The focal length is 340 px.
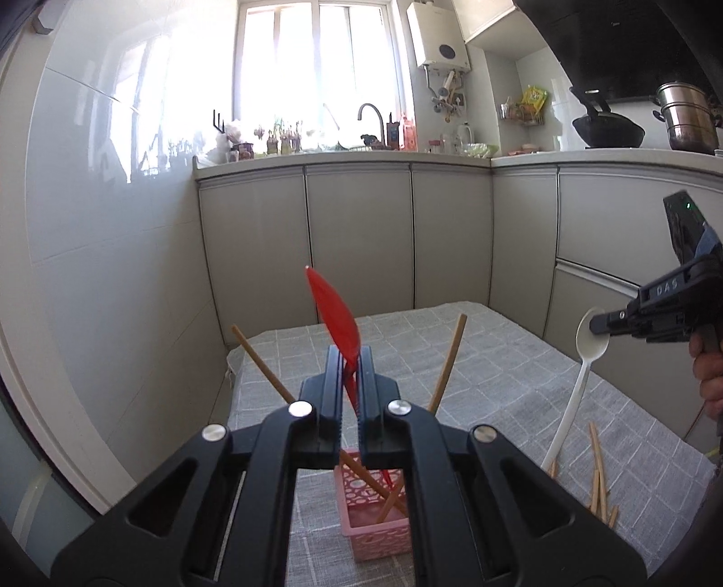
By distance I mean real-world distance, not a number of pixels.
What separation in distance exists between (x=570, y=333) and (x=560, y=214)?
0.400 meters

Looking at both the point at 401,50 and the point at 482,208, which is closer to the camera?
the point at 482,208

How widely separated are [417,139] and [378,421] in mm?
1674

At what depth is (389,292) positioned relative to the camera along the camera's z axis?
1074 mm

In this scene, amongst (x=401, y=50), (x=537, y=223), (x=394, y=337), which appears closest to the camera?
(x=394, y=337)

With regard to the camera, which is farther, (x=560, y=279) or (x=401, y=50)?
(x=401, y=50)

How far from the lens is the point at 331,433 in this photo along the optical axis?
2.54 inches

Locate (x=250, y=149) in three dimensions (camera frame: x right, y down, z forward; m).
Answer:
(-0.524, -0.725, 1.309)

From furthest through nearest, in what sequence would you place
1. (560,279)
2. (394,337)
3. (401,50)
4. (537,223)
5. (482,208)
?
1. (401,50)
2. (482,208)
3. (537,223)
4. (560,279)
5. (394,337)

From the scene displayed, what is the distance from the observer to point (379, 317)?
63.1 centimetres

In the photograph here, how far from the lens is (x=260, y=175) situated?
873mm

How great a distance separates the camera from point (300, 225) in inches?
37.23

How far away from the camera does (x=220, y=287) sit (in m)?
0.948

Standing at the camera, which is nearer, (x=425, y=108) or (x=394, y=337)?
(x=394, y=337)

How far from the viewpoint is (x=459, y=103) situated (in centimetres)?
139.0

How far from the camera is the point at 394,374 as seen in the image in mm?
436

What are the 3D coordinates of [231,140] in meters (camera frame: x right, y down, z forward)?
(-0.614, -0.758, 1.237)

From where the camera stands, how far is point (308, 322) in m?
1.046

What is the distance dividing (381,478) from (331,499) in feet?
0.238

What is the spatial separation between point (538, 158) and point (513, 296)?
0.567m

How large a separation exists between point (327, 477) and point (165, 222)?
0.693 meters

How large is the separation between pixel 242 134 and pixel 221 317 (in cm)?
97.6

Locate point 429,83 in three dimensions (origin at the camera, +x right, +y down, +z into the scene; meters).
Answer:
(0.489, -1.207, 1.309)
